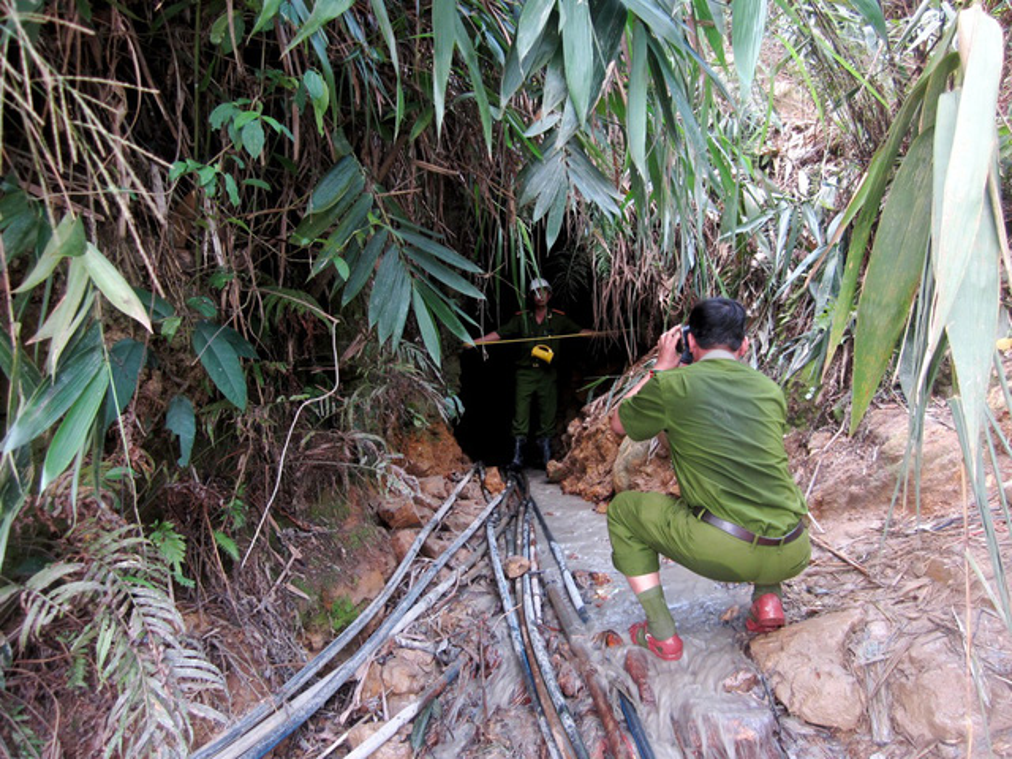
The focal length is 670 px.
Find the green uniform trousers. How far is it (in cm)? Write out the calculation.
Location: (693, 543)
Edge pixels: (607, 522), (804, 568)
Size in the image = sqrt((804 - 607)^2 + (568 - 522)^2) = 202 px
True size ≈ 64.3 cm
Distance from the camera = focal length * true size / size in the image = 670 * 64.3 / 202 = 213.3 cm
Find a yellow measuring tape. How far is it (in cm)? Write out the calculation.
Location: (544, 337)
Edge pixels: (464, 343), (620, 331)
Size in the image = sqrt((620 - 464)^2 + (343 - 331)^2) = 156 px
True size ≈ 116.9 cm
Distance from the camera = focal length * true size / size in the image = 670 * 116.9 / 156 = 502.1 cm
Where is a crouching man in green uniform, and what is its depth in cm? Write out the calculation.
Location: (712, 478)
Edge pixels: (677, 658), (715, 298)
Size in the image = sqrt((715 - 677)^2 + (658 - 298)^2) = 362 px
True size ≈ 114.5 cm
Distance from the camera = focal length * true size / size in the image = 670 * 114.5 / 362 = 211.9 cm
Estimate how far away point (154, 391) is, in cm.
207.5
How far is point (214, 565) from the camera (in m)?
2.211
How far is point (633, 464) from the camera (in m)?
3.519
